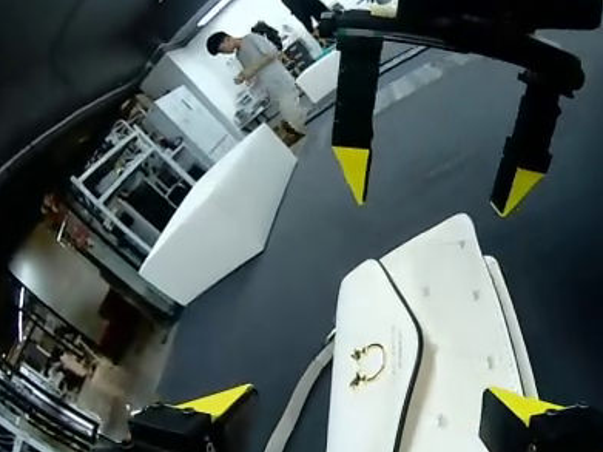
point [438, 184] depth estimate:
0.38m.
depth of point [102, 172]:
3.26m.
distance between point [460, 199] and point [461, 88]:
0.35m.
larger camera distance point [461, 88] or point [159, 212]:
Point [159, 212].
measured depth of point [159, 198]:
3.70m.
